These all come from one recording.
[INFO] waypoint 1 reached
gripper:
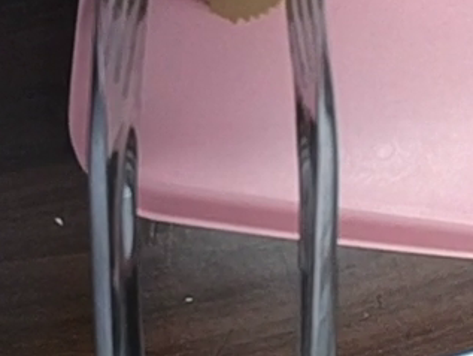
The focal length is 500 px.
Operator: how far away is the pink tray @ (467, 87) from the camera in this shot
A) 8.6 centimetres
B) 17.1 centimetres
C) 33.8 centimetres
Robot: B) 17.1 centimetres
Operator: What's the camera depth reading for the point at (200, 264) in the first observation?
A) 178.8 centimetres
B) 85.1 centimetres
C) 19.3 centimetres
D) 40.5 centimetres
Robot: C) 19.3 centimetres
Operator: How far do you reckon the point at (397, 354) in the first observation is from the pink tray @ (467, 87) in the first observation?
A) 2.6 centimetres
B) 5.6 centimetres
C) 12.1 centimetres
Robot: C) 12.1 centimetres
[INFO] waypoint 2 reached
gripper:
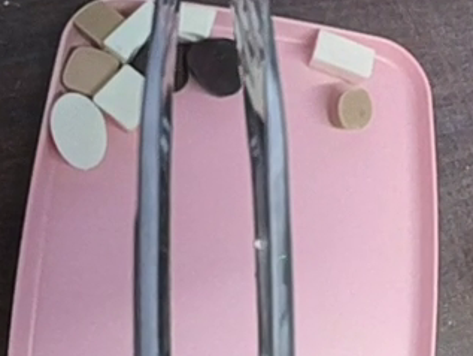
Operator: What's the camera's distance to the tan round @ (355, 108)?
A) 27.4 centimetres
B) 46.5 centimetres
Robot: A) 27.4 centimetres
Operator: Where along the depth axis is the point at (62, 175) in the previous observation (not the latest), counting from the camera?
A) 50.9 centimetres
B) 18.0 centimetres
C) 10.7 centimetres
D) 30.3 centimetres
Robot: B) 18.0 centimetres
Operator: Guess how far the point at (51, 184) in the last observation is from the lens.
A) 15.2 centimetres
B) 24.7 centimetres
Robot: B) 24.7 centimetres
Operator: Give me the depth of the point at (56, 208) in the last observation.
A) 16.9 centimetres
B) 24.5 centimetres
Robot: B) 24.5 centimetres
